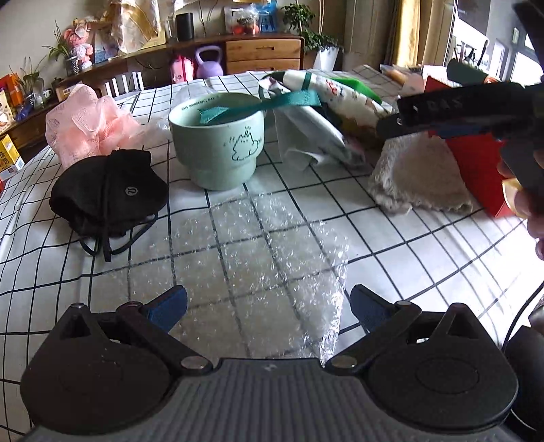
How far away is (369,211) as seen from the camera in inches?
8.82

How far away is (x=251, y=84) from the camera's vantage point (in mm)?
472

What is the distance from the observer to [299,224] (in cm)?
21.3

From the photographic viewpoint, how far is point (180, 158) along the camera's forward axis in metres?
0.216

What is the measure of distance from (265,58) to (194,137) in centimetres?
156.5

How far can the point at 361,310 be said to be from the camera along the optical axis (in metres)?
0.119

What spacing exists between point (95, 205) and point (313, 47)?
67.58 inches

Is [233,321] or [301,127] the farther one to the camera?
[301,127]

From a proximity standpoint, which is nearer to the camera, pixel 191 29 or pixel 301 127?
pixel 301 127

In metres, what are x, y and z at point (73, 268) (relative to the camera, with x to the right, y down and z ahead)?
(-0.174, 0.037, 0.174)

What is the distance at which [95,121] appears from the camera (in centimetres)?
20.7

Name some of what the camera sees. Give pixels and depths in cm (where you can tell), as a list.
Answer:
- red box (476, 170): 23.3 cm
- black drawstring pouch (109, 194): 21.0 cm
- mint green cup (218, 143): 19.0 cm
- towel (415, 177): 23.8 cm
- pink mesh puff (85, 126)

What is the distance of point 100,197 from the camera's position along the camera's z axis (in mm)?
205

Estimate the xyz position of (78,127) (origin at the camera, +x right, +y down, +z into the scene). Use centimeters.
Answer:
(-20.8, -10.8, 20.3)

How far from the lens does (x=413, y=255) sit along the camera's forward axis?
190mm

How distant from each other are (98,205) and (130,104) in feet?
1.160

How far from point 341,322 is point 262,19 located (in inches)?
79.00
